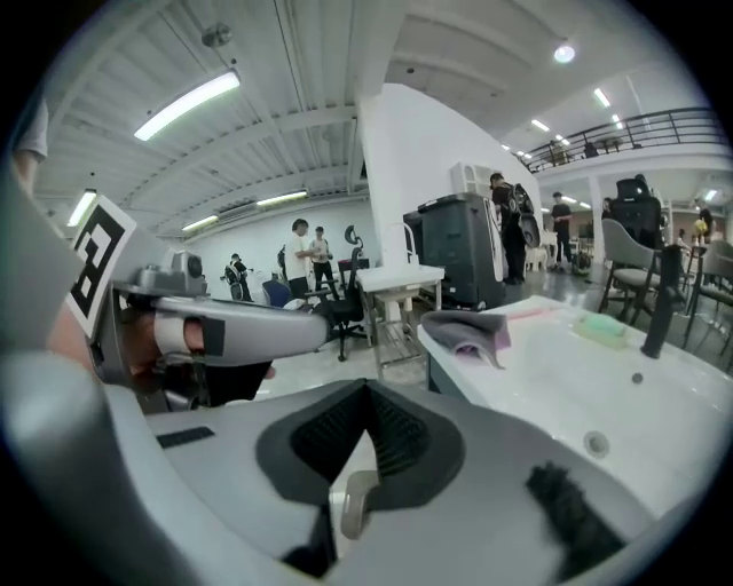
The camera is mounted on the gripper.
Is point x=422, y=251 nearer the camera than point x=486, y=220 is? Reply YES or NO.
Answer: NO
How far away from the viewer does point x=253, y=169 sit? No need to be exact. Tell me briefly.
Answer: Its depth is about 2.4 m.
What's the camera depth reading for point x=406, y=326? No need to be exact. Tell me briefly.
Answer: It's 1.3 m away.
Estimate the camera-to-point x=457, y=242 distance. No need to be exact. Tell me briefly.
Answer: Close to 1.2 m.
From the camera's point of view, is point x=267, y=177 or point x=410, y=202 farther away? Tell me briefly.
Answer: point x=267, y=177
